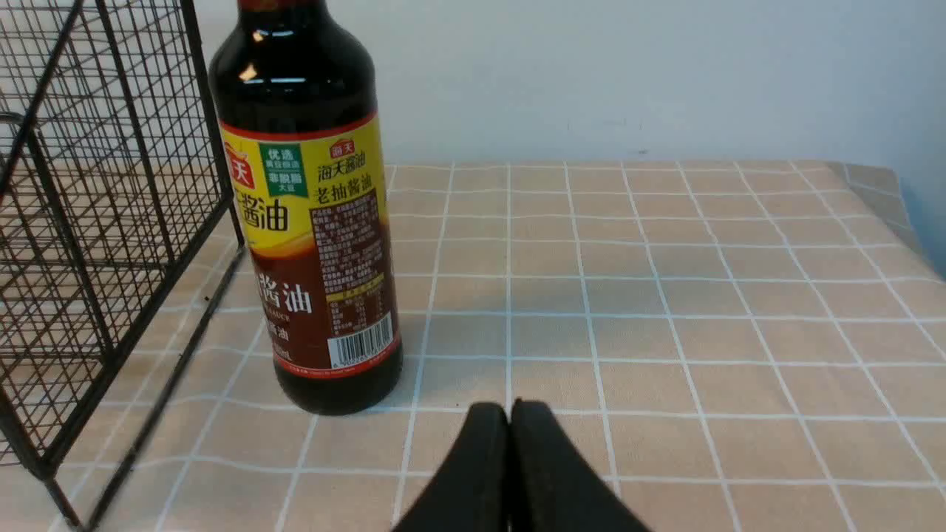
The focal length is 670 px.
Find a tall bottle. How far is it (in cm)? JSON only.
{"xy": [310, 222], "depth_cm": 25.0}
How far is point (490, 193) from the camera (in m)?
0.54
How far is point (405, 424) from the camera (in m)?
0.33
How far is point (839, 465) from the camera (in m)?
0.30
